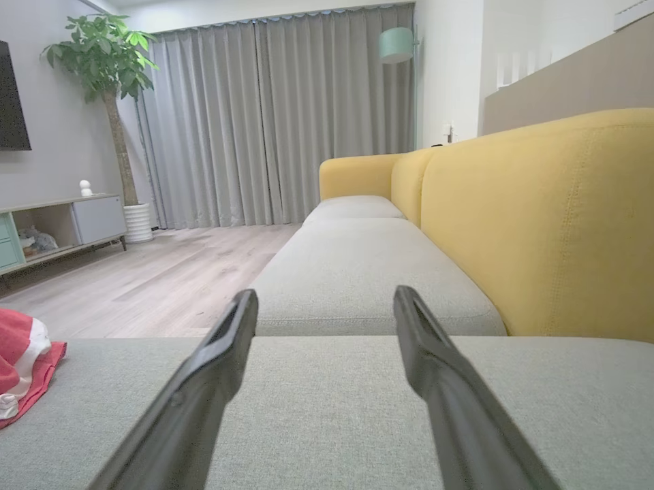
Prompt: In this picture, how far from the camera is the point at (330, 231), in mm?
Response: 1297 millimetres

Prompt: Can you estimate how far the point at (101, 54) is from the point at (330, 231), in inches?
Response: 112.1 inches

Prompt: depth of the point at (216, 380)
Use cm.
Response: 7.6 centimetres

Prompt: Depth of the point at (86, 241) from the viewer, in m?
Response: 2.492 metres

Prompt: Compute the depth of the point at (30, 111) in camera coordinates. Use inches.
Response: 96.9 inches

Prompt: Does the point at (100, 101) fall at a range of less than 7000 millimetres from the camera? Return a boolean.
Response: true

